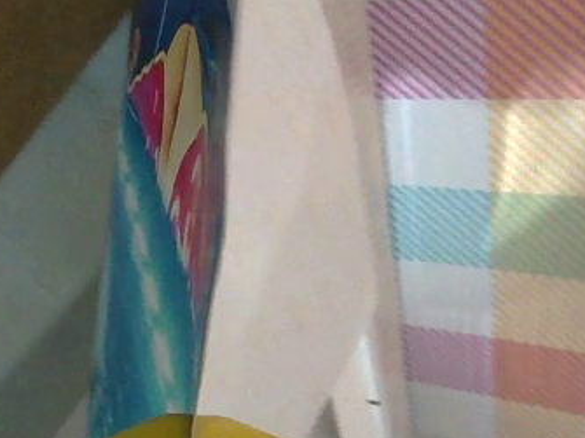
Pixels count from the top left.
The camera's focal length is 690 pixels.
Looking through the camera, the surface at 509,222 is about 0.632m away.
Of the pair the surface at 470,287 and the surface at 563,96, the one farther out is the surface at 470,287.
The estimated depth of the surface at 461,335 from the camera is 0.730m.
